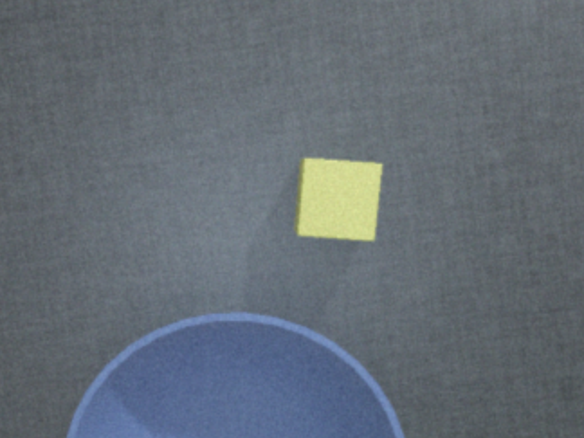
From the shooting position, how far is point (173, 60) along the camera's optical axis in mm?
341

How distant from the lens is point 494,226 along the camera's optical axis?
0.353 meters

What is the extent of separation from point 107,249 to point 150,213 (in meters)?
0.025

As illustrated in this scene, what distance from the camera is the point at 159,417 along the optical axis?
347 millimetres

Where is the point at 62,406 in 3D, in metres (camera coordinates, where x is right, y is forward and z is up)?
(-0.105, 0.349, -0.086)

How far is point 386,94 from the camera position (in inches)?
13.66

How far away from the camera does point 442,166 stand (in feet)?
1.149

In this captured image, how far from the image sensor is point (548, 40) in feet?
1.144

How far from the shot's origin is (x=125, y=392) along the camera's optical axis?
1.074ft

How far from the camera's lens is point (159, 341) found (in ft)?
1.027

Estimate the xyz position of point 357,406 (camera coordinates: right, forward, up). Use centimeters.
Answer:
(2.8, 33.1, -7.9)
